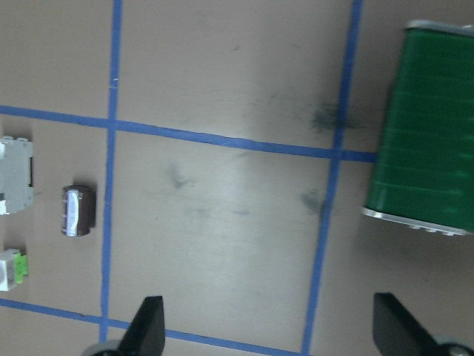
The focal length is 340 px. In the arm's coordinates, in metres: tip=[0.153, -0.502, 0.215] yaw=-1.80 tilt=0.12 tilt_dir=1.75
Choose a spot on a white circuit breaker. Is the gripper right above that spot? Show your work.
White circuit breaker: pixel (17, 196)
Where the gripper would land: (272, 201)
Gap right in the picture ≈ -0.286 m
Gap up in the picture ≈ 0.004 m
Picture right, in the arm's axes = (cos(yaw), sin(yaw)) = (cos(-1.80), sin(-1.80)) = (-0.227, -0.974)
Picture up, in the arm's axes = (-sin(yaw), cos(yaw)) = (0.974, -0.227)
Move = gap right × picture right + gap up × picture up = -0.286 × (-0.227, -0.974) + 0.004 × (0.974, -0.227) = (0.069, 0.278) m
New position = tip + move = (0.153, -0.502) + (0.069, 0.278) = (0.222, -0.224) m
Distance to move = √(0.069² + 0.278²) = 0.286 m
Lined up (within 0.02 m)? 0.286 ≥ 0.02, so no
